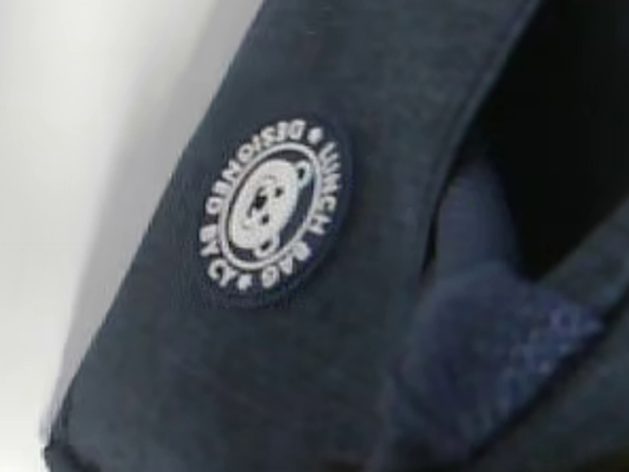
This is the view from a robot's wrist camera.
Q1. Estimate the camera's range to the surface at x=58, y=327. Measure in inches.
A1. Roughly 8.8 in.

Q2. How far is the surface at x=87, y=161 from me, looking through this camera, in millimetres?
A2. About 230 mm.

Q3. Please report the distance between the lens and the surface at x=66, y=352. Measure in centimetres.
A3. It's roughly 22.5 cm from the lens.

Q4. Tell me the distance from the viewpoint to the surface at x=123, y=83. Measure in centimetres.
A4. It's roughly 23.2 cm from the lens.

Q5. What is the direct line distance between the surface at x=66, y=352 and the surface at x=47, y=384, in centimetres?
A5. 0.8 cm

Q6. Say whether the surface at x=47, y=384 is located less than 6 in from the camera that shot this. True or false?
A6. False

